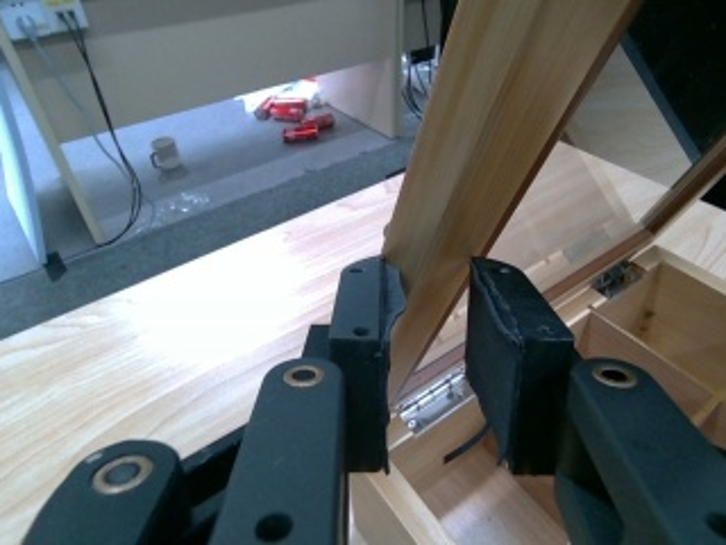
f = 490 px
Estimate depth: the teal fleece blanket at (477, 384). I can't answer that: there isn't a teal fleece blanket in the photo.
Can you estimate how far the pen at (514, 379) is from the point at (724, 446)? I can't spot any pen.
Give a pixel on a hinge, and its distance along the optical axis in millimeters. (432, 400), 221 mm
